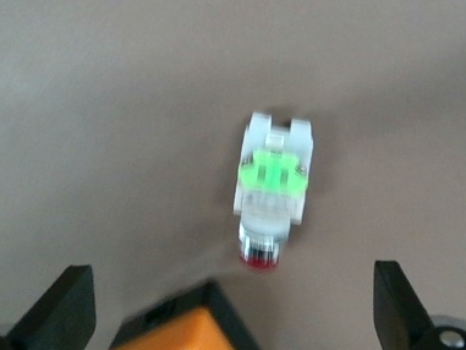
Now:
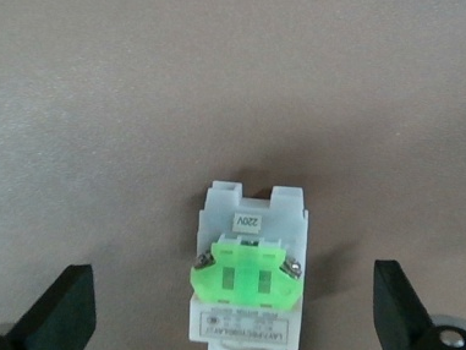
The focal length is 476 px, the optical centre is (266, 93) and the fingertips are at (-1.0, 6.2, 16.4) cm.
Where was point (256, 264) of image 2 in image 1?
[279, 165]
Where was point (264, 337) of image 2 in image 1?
[281, 210]
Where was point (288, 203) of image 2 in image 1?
[301, 130]
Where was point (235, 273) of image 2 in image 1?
[266, 170]
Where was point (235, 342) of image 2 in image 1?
[262, 212]
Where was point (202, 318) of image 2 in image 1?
[243, 196]
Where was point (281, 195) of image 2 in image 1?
[297, 124]
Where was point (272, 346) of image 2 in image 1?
[284, 216]
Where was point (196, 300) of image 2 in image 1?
[240, 184]
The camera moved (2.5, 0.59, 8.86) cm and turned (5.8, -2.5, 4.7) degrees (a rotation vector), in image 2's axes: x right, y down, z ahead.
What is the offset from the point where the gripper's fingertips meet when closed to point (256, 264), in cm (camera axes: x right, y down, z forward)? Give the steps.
Match in image 1: (279, 165)
Lens distortion: small
Without the rotation = (279, 165) rotated by (-5.8, 2.5, -4.7) degrees = (308, 213)
Shift in x = 308 - 256 = 52 px
Pixels from centre = 308 - 266 = 42 px
Depth = (focal length * move right - pixels from centre * move ahead) / shift = (476 * 2.5 - 42 * 8.86) / 52 = (1190 - 372.12) / 52 = 817.88 / 52 = 15.7 cm
Right of the camera = (x - centre x) * depth / focal length = (256 - 266) * 15.7 / 476 = -0.3 cm
Down from the camera = (y - centre y) * depth / focal length = (264 - 93) * 15.7 / 476 = 5.6 cm
Offset = (right, down, depth) - fingertips = (-0.3, 5.6, 15.7) - (-1.0, 6.2, 16.4) = (0.7, -0.6, -0.7) cm
Between the fingers? yes
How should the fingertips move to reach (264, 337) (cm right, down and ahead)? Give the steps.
Match in image 1: (281, 210)
Lens distortion: small
Without the rotation = (281, 210) rotated by (-5.8, 2.5, -4.7) degrees = (315, 260)
Shift in y = 260 - 337 = -77 px
Pixels from centre = 260 - 93 = 167 px
Depth = (focal length * move down - pixels from centre * move ahead) / shift = (476 * 0.59 - 167 * 8.86) / (-77) = (280.84 - 1479.62) / (-77) = -1198.78 / (-77) = 15.6 cm
Right of the camera = (x - centre x) * depth / focal length = (264 - 266) * 15.6 / 476 = -0.1 cm
Down from the camera = (y - centre y) * depth / focal length = (337 - 93) * 15.6 / 476 = 8.0 cm
Offset = (right, down, depth) - fingertips = (-0.1, 8.0, 15.6) - (-1.0, 6.2, 16.4) = (0.9, 1.8, -0.8) cm
Between the fingers? maybe
